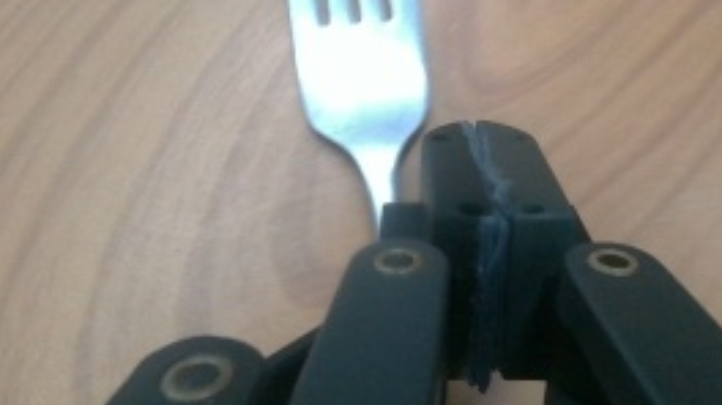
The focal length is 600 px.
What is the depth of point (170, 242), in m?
0.106
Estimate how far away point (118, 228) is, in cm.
10.5
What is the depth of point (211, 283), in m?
0.106
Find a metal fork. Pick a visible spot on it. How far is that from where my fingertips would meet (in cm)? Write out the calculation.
Where the fingertips would meet: at (458, 204), depth ~ 10.8 cm
Metal fork: at (362, 72), depth ~ 11.2 cm
Ahead = object depth - fingertip depth = 11.2 - 10.8 = 0.4 cm
Right of the fingertips ~ -1.8 cm
Down from the fingertips ~ -2.5 cm
Total distance = sqrt(ahead**2 + right**2 + down**2) = sqrt(0.4**2 + (-1.8)**2 + (-2.5)**2) = 3.1 cm
